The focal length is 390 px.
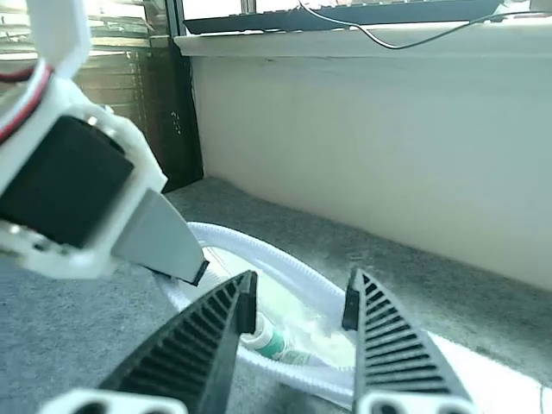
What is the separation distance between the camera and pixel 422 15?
1.313 feet

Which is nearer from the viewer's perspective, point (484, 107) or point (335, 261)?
point (484, 107)

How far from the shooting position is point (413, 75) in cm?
44.7

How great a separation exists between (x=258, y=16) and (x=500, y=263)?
0.440 m

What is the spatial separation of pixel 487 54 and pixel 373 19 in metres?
0.130

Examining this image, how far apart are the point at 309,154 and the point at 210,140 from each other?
25.0 cm

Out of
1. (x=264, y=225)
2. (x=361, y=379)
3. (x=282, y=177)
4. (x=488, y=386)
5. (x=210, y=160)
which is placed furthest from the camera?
(x=210, y=160)

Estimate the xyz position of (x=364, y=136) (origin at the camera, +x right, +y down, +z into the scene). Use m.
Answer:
(0.106, -0.096, 0.522)

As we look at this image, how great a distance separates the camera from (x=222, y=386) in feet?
0.301

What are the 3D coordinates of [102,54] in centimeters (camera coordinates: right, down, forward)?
(-30.1, -25.2, 64.1)

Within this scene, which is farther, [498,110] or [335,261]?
[335,261]

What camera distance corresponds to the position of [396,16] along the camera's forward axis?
41.6cm

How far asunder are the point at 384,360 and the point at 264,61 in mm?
571

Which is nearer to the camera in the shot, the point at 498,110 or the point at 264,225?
the point at 498,110

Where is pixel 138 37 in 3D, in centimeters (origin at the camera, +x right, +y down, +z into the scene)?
(-25.5, -29.6, 67.8)

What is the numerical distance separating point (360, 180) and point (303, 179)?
0.110 m

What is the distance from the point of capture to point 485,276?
45.7 centimetres

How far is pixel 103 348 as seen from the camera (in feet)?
1.231

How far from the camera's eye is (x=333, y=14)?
0.457 meters

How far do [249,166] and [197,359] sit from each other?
0.630 m

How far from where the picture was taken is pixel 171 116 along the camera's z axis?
2.434ft

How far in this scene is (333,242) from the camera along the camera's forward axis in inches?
21.45

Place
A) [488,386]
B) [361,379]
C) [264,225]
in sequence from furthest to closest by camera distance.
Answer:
1. [264,225]
2. [488,386]
3. [361,379]
